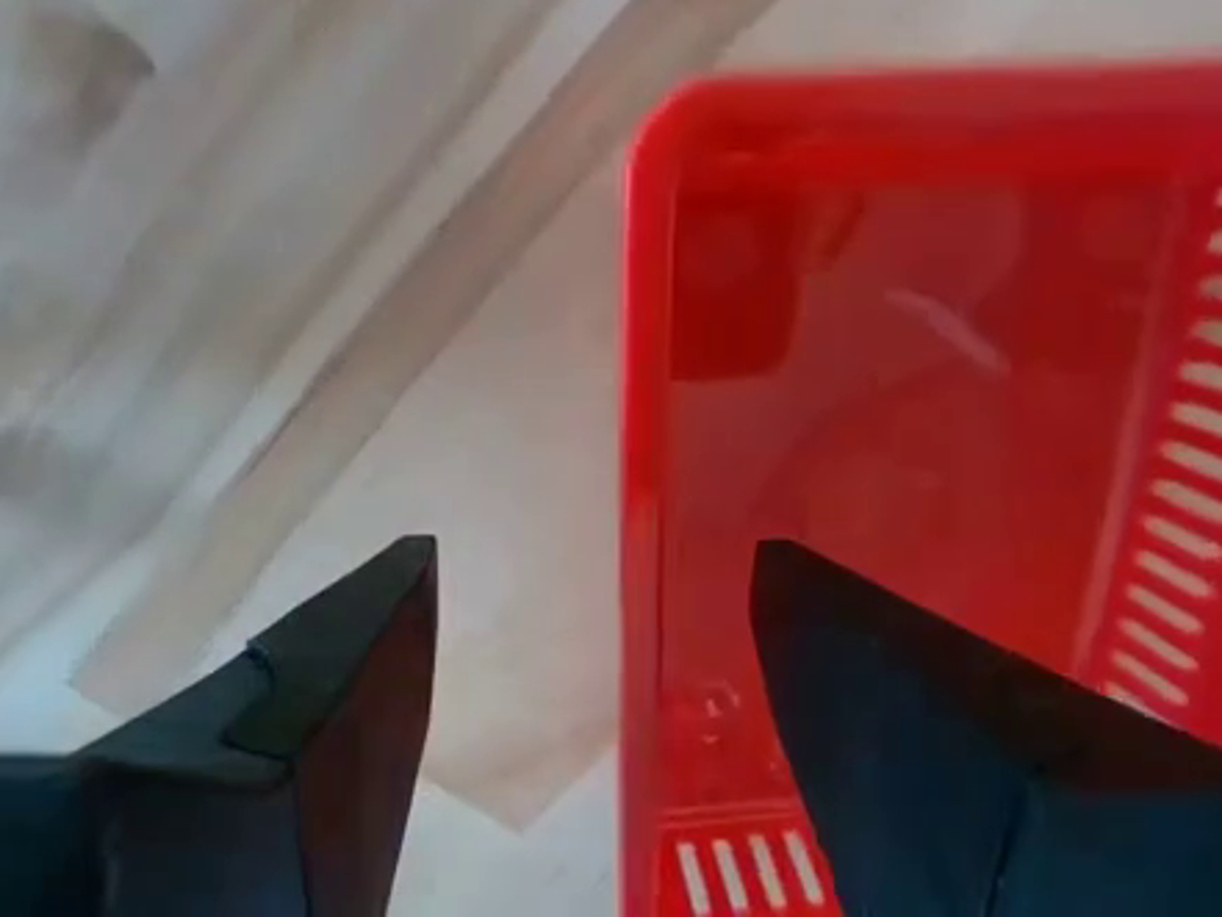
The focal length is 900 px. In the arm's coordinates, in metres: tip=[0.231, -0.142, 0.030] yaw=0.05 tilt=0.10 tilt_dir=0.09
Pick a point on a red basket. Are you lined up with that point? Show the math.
Red basket: at (1018, 295)
Going straight down, the gripper lands at: (560, 441)
Error right in the picture ≈ 0.075 m
Error up in the picture ≈ 0.025 m
Picture right, in the arm's axes = (cos(yaw), sin(yaw)) = (cos(0.05), sin(0.05)) = (0.999, 0.050)
Picture up, in the arm's axes = (-sin(yaw), cos(yaw)) = (-0.050, 0.999)
Move = error right * picture right + error up * picture up = 0.075 * (0.999, 0.050) + 0.025 * (-0.050, 0.999) = (0.074, 0.029) m
Goal = tip + move = (0.231, -0.142) + (0.074, 0.029) = (0.305, -0.113) m
Distance to move = sqrt(0.074^2 + 0.029^2) = 0.079 m
Lined up (within 0.02 m)? 0.079 >= 0.02, so no
